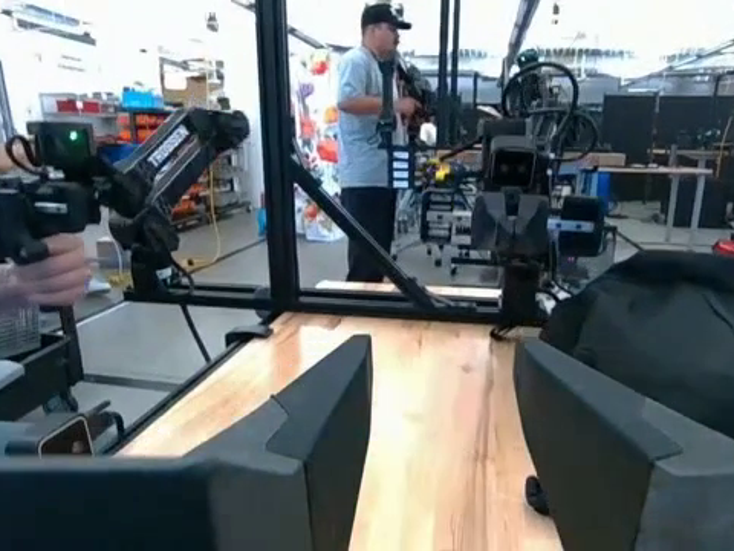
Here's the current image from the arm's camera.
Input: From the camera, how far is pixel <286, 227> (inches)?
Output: It's 29.4 inches away.
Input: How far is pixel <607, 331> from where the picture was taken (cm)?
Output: Pixel <607, 331> sits about 39.2 centimetres away.
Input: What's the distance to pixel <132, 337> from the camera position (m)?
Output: About 2.539 metres.
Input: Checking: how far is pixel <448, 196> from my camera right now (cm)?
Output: Roughly 52.8 centimetres from the viewpoint.
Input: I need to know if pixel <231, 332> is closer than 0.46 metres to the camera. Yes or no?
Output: No
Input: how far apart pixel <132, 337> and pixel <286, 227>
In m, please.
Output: Just about 2.106 metres.
